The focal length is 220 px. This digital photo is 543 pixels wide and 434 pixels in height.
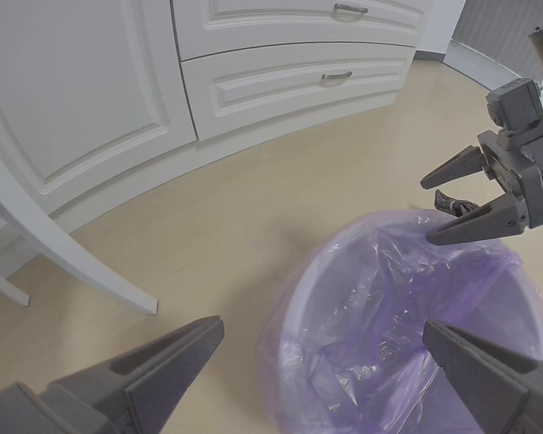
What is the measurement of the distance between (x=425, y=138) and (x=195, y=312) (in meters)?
0.865

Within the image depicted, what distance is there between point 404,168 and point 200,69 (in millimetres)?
568

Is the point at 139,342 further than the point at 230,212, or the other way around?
the point at 230,212

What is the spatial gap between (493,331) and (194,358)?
0.247 meters

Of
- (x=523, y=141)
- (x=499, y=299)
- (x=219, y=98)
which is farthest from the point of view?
(x=219, y=98)

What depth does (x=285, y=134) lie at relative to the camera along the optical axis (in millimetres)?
635

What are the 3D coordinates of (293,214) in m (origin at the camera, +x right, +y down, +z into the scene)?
(0.046, -0.007, 0.477)

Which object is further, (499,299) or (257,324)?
(257,324)

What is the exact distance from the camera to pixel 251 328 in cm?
34.7

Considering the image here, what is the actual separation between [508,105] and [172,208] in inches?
22.42

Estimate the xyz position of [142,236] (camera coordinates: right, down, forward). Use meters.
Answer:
(-0.279, 0.041, 0.460)

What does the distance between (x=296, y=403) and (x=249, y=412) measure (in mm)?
254

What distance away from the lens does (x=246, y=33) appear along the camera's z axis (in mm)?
361

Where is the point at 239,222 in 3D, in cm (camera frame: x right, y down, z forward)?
(-6.7, 1.2, 47.0)

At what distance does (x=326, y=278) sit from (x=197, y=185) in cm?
46.3

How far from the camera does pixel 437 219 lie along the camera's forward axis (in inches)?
6.01

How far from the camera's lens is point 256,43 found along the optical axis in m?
0.386

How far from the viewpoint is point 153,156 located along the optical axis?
46.5cm

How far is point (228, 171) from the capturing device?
559mm

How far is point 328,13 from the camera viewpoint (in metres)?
0.383

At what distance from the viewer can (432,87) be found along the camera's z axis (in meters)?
0.999

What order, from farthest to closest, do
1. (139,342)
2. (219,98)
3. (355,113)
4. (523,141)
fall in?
(355,113) > (219,98) > (139,342) > (523,141)

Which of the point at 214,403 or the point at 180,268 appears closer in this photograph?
the point at 214,403
